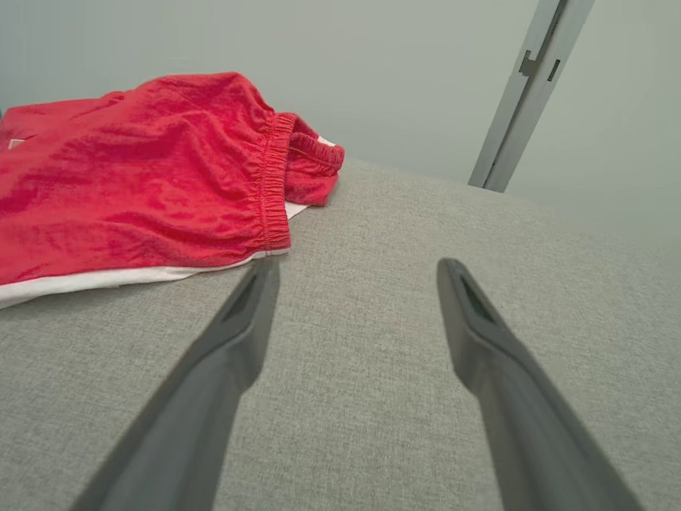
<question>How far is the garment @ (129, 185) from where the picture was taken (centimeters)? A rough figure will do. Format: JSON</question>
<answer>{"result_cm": 27}</answer>
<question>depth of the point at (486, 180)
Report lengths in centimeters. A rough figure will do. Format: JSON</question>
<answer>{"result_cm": 77}</answer>
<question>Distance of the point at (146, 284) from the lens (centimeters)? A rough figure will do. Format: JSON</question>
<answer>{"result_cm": 24}</answer>
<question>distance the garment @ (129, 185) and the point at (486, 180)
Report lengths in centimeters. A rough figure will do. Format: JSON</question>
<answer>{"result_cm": 67}</answer>
